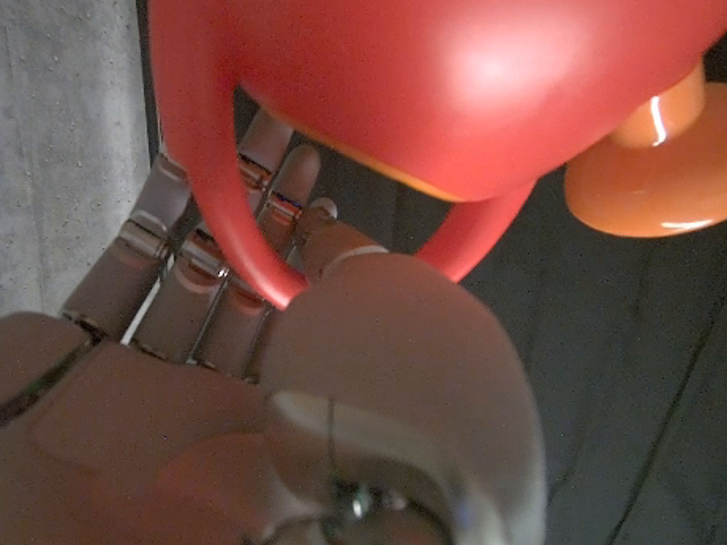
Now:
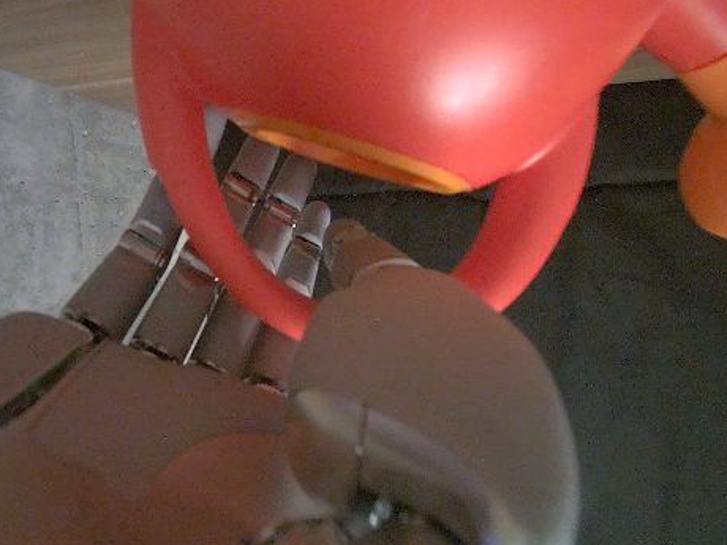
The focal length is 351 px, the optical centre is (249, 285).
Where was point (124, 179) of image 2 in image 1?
[56, 19]
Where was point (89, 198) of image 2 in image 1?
[17, 25]
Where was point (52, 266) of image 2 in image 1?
out of view
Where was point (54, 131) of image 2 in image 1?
out of view
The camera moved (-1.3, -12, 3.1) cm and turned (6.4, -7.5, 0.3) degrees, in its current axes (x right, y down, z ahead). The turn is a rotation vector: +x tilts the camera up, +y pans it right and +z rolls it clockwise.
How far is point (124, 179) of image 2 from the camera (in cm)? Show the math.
Match in image 1: (56, 19)
Lens distortion: small, but non-square pixels can throw off triangulation
Depth by eye ≈ 44.9 cm
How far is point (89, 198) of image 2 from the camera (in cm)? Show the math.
Match in image 1: (17, 25)
Lens distortion: small, but non-square pixels can throw off triangulation
Depth by eye ≈ 40.3 cm
